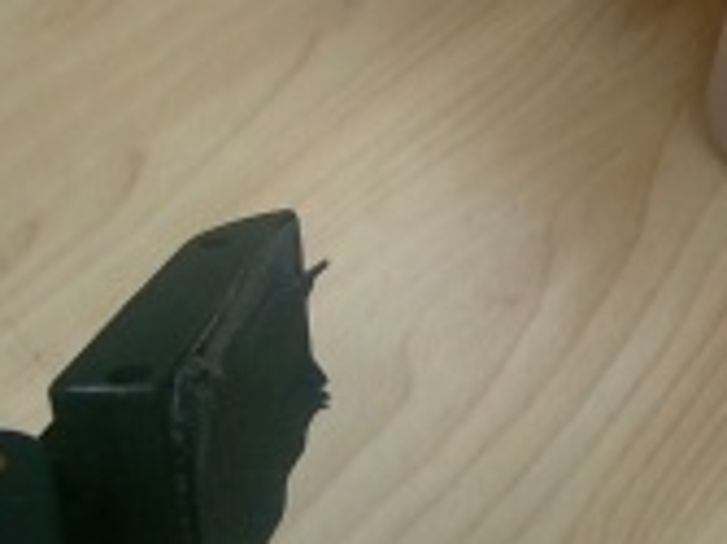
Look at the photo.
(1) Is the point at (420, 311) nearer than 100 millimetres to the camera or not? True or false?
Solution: False
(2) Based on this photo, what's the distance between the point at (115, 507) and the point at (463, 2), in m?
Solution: 0.248 metres
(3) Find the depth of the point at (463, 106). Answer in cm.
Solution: 27.8 centimetres
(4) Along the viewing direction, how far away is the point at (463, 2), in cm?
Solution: 29.9 centimetres
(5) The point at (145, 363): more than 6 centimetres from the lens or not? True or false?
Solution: True
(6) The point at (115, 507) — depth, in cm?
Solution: 8.0 centimetres
